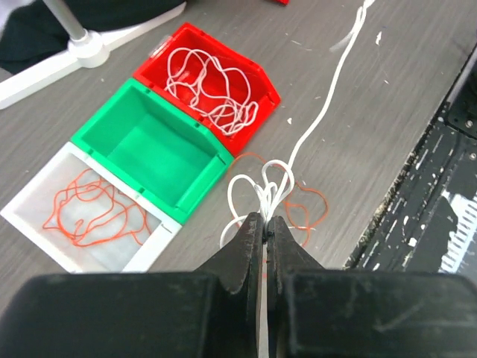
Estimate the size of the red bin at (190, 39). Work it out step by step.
Physical size: about 18.6 cm
Opposite edges: (162, 44), (262, 123)
Size in the image = sqrt((262 - 162)^2 + (123 - 44)^2) = 127 px
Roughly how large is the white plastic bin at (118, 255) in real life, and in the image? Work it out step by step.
Physical size: about 18.4 cm
Opposite edges: (34, 177), (148, 267)
Size in the image = sqrt((148 - 34)^2 + (267 - 177)^2) = 145 px
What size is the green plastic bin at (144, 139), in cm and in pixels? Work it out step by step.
Physical size: about 18.2 cm
Opposite edges: (102, 106), (209, 189)
Size in the image = sqrt((209 - 102)^2 + (189 - 106)^2) = 135 px
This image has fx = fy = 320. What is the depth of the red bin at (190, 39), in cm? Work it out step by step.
Distance from the camera = focal length * physical size / size in the image = 320 * 18.6 / 127 = 46.9 cm
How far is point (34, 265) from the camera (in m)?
0.451
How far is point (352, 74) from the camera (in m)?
0.554
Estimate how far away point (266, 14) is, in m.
0.584
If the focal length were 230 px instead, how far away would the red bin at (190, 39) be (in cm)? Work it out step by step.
Distance from the camera = focal length * physical size / size in the image = 230 * 18.6 / 127 = 33.7 cm
